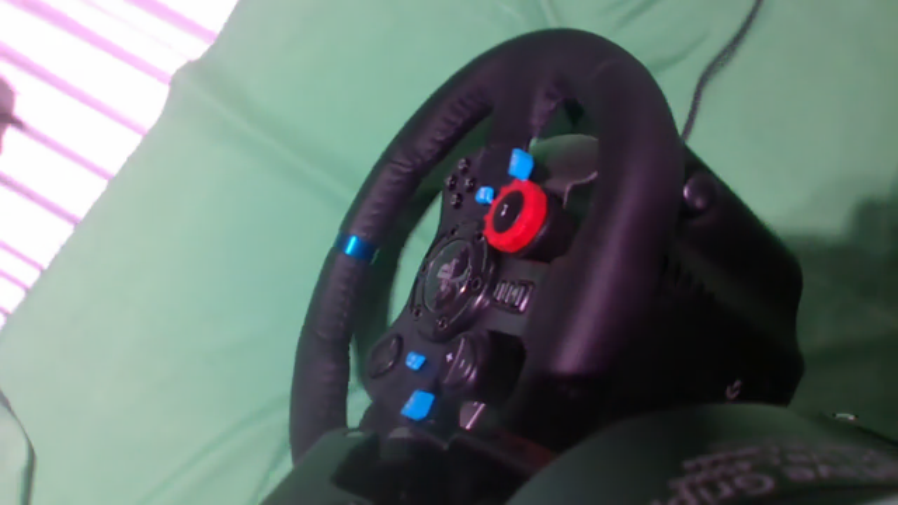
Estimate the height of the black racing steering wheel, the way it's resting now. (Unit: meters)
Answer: The black racing steering wheel stands 0.260 m high.
